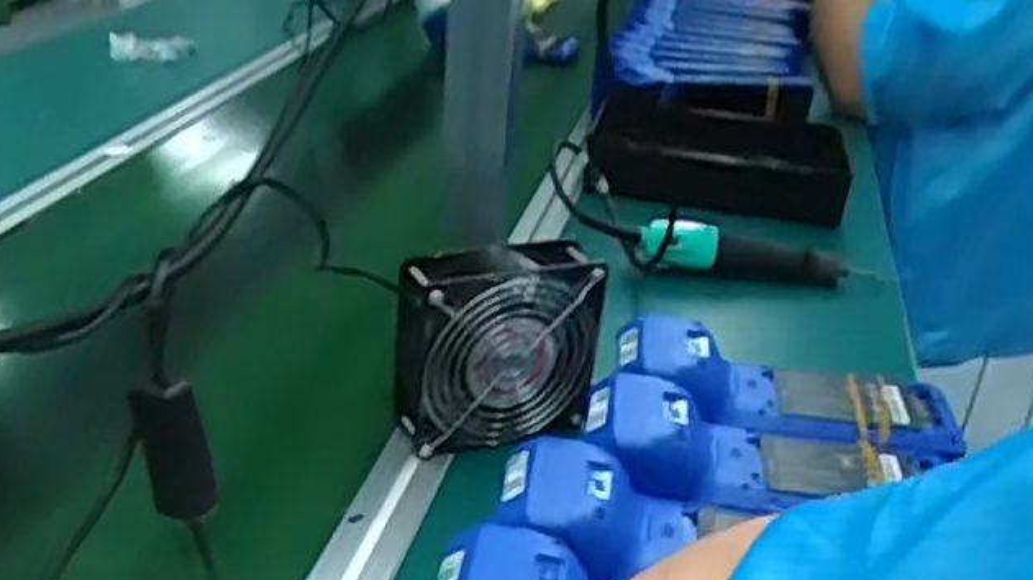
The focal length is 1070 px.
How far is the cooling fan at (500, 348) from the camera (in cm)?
65.2
